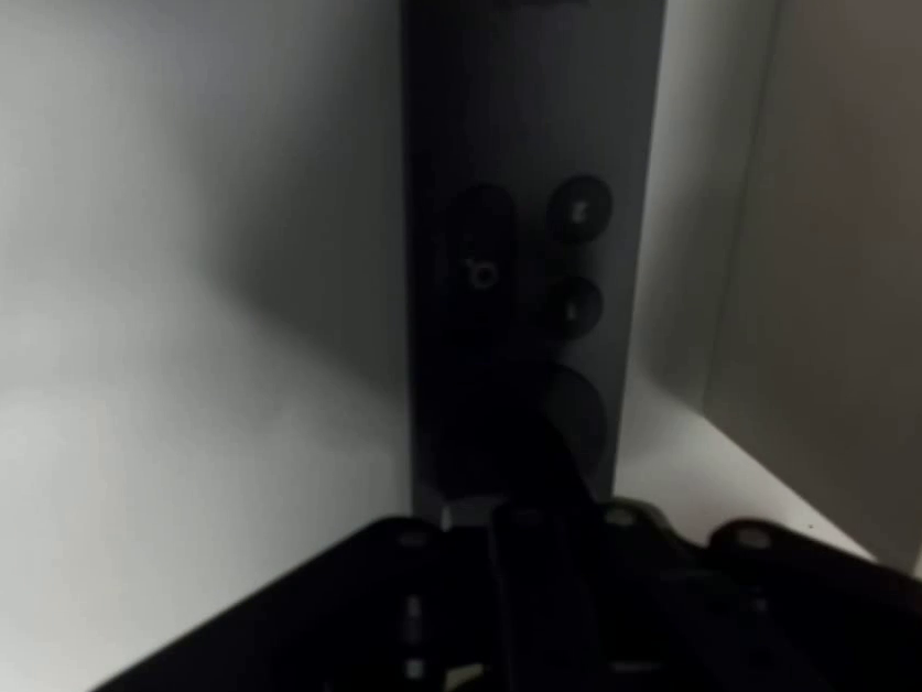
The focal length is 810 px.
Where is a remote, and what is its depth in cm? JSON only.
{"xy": [528, 64], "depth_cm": 13.6}
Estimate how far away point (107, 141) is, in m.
0.134
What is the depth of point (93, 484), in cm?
16.1
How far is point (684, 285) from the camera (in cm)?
17.0
